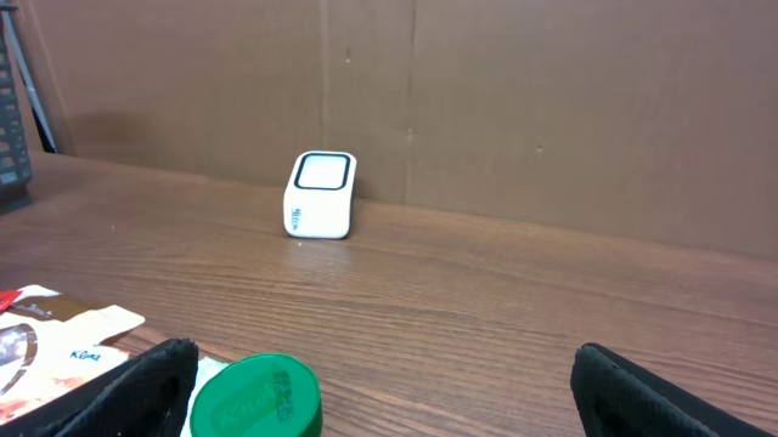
<question>What's the sideways correction so the jaws line up with the jar lid?
A. right by 6.6 cm
B. left by 6.6 cm</question>
<answer>B</answer>
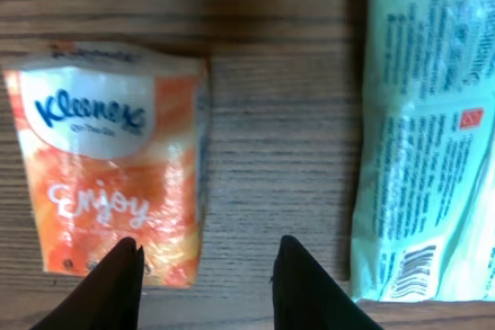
<question>What's the sideways correction so the jaws line up with the white barcode label?
A. left by 7.1 cm
B. right by 7.1 cm</question>
<answer>B</answer>
